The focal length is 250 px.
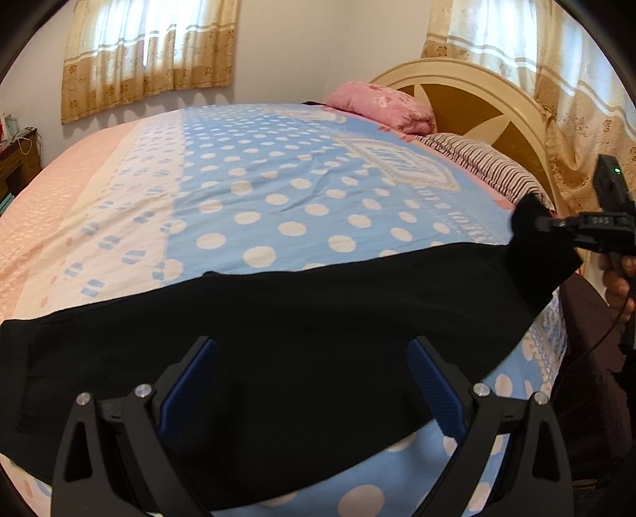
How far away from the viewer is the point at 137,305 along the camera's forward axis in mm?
143

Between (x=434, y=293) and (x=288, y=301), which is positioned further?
(x=434, y=293)

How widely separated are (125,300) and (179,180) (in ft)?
0.809

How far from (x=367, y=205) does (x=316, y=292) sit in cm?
19.8

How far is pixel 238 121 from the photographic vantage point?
665mm

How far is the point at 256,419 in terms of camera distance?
0.118 meters

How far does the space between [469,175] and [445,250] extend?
0.602 metres

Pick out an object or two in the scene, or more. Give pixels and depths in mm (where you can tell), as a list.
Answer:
- pink pillow [382, 105]: 926 mm
- striped pillow [481, 167]: 668 mm
- headboard [477, 100]: 778 mm
- curtained window [147, 48]

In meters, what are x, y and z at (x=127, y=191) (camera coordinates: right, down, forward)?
(-0.286, -0.126, 0.287)

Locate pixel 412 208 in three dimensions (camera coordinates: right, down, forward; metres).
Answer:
(0.164, -0.100, 0.355)

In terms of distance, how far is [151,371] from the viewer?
121mm

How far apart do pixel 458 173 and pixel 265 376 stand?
764 millimetres

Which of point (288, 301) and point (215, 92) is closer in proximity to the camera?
point (288, 301)

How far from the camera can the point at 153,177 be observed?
323 millimetres

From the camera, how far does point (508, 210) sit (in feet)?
1.611

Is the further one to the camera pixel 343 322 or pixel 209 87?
pixel 209 87

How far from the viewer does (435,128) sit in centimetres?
108.0

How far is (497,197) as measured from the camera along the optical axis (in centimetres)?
55.3
